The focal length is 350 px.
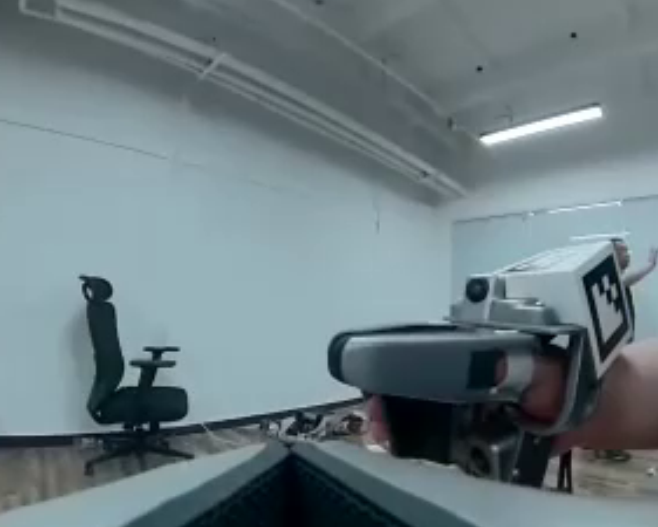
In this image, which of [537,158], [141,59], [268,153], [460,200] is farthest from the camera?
[460,200]

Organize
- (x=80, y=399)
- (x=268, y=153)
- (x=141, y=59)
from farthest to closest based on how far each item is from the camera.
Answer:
1. (x=268, y=153)
2. (x=141, y=59)
3. (x=80, y=399)

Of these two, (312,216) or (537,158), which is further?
(537,158)

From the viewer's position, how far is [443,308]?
5007 mm

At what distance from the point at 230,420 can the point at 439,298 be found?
11.053ft

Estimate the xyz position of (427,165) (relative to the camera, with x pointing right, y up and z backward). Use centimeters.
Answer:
(114.8, 113.8, -404.4)

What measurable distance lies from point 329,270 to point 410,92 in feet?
7.723

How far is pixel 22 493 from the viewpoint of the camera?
3.938 feet

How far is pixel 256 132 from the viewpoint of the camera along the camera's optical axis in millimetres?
3141

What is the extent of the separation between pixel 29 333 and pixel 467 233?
5065 millimetres

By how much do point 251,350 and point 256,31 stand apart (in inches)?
106.94

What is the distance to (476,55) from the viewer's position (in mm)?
3460

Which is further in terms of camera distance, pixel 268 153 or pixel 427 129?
pixel 427 129

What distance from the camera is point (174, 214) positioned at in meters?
2.537

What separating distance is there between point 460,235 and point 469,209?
15.28 inches

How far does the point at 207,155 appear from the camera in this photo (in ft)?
9.087

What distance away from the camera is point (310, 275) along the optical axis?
3.449 m

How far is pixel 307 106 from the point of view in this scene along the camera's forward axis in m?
2.926

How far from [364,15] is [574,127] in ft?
9.700

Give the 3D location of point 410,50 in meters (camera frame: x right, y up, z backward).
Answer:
(0.913, 2.267, -3.489)

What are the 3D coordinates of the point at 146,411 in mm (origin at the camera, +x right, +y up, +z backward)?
(-1036, -856, -1777)

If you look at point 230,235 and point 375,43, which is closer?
point 230,235

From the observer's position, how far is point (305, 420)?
2792 millimetres
